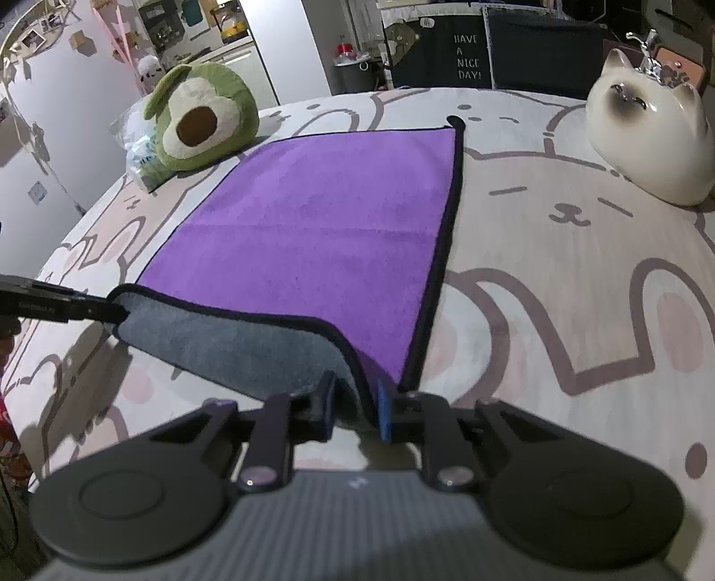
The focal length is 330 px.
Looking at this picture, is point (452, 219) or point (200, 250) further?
point (200, 250)

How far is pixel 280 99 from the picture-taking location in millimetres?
1998

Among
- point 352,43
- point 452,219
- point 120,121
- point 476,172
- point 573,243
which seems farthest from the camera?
point 352,43

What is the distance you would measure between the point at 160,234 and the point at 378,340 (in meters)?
0.32

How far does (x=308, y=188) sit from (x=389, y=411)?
268mm

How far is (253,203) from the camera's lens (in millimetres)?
320

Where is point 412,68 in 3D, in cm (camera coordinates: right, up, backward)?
(33.7, 143.5, -164.1)

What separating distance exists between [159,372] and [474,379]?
0.22m

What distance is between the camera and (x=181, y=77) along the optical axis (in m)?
0.38

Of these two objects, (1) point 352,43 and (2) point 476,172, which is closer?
(2) point 476,172

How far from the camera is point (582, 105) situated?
1.119ft

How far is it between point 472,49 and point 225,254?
76.39 inches

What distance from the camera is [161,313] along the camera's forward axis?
0.757ft

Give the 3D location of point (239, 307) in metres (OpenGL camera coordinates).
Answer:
(-0.086, -0.003, -0.233)

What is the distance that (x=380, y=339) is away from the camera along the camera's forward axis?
0.19 meters

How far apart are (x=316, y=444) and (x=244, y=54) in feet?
8.26

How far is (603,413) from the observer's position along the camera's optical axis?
5.15 inches

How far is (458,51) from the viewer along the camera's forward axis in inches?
56.33

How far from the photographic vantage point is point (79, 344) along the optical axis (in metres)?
0.27

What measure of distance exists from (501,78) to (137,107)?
1001 mm

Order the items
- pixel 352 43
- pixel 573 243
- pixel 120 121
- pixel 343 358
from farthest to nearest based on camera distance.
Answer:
1. pixel 352 43
2. pixel 120 121
3. pixel 573 243
4. pixel 343 358

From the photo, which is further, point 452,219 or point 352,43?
point 352,43

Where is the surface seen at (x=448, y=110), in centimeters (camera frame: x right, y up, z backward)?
(12.2, 25.9, -37.9)
